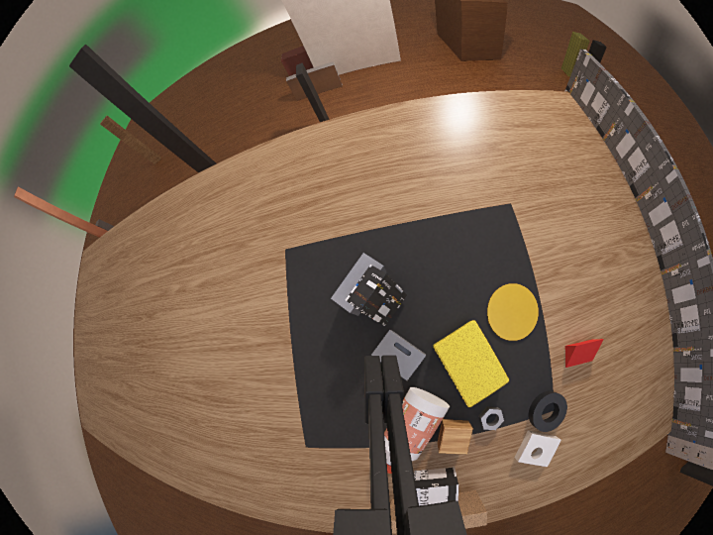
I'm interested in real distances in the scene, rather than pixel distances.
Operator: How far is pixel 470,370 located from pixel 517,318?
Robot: 110 mm.
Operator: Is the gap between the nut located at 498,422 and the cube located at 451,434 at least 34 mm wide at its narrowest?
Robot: No.
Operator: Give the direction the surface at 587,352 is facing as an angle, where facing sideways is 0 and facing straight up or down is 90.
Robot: 46 deg.
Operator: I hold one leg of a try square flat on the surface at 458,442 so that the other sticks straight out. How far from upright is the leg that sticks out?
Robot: 0 deg.
